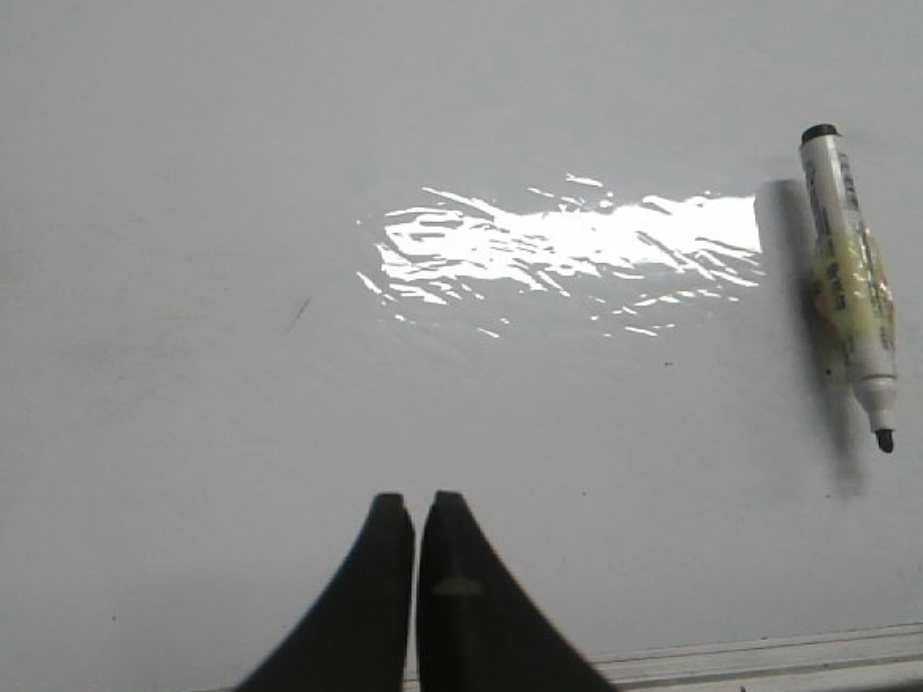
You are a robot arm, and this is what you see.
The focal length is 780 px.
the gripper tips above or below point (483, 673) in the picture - above
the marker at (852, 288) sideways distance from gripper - 16 cm to the right
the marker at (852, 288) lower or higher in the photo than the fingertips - higher
